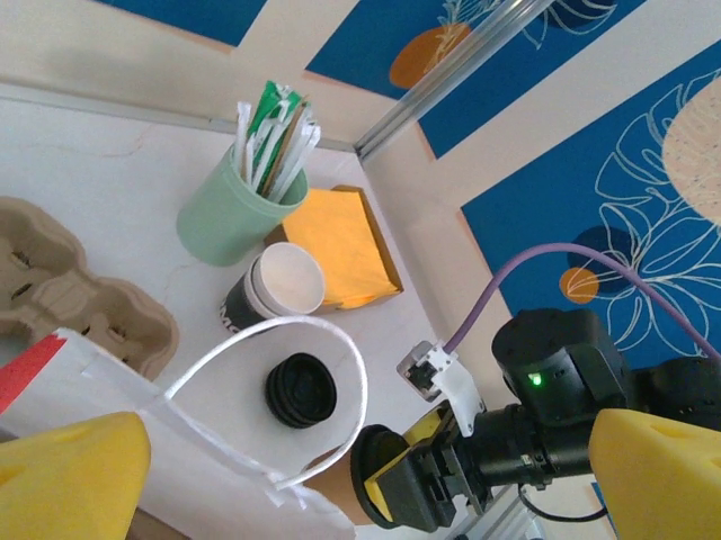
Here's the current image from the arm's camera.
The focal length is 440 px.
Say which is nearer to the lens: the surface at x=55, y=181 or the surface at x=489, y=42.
the surface at x=55, y=181

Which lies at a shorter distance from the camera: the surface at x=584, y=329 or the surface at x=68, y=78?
the surface at x=584, y=329

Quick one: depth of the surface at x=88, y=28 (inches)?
approximately 20.3 inches

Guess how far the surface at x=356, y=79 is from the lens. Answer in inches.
approximately 31.1 inches

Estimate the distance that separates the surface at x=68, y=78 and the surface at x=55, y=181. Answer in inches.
approximately 6.3 inches

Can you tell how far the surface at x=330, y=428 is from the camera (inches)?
approximately 23.7 inches

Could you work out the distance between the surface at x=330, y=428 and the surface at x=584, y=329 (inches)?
approximately 16.2 inches

